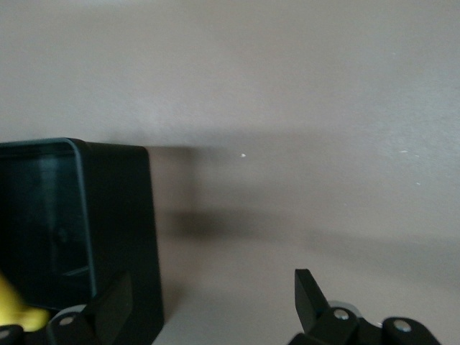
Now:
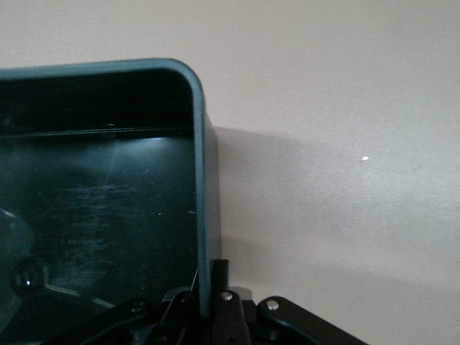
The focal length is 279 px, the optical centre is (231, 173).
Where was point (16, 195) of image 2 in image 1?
[59, 202]
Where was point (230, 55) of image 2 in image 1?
[150, 99]
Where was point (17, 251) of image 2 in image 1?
[65, 235]
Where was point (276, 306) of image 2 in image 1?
on the gripper
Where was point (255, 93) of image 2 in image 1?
[168, 121]
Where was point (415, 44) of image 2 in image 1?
[259, 67]
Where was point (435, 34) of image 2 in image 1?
[271, 56]
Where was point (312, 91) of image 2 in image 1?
[200, 113]
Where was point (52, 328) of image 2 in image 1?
[88, 277]
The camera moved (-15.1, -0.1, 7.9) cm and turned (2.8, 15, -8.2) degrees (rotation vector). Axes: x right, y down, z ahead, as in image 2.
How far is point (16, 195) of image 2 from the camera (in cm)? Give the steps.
Match in image 1: (59, 202)
Lens distortion: small
Without the rotation = (59, 202) rotated by (-2.8, -15, 8.2) degrees = (-70, 187)
Disparity in x = -70 − 16 = -86 px
Pixels from centre = -70 − 231 = -301 px
Depth = (focal length × move right − pixels from centre × move ahead) ÷ disparity = (279 × (-15.1) − (-301) × 7.9) ÷ (-86) = (-4212.9 − (-2377.9)) ÷ (-86) = -1835 ÷ (-86) = 21.3 cm
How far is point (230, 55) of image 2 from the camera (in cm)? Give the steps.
Match in image 1: (150, 99)
Lens distortion: small
Without the rotation = (150, 99) rotated by (-2.8, -15, 8.2) degrees = (77, 88)
Disparity in x = 77 − 230 = -153 px
Pixels from centre = 77 − 231 = -154 px
Depth = (focal length × move right − pixels from centre × move ahead) ÷ disparity = (279 × (-15.1) − (-154) × 7.9) ÷ (-153) = (-4212.9 − (-1216.6)) ÷ (-153) = -2996.3 ÷ (-153) = 19.6 cm
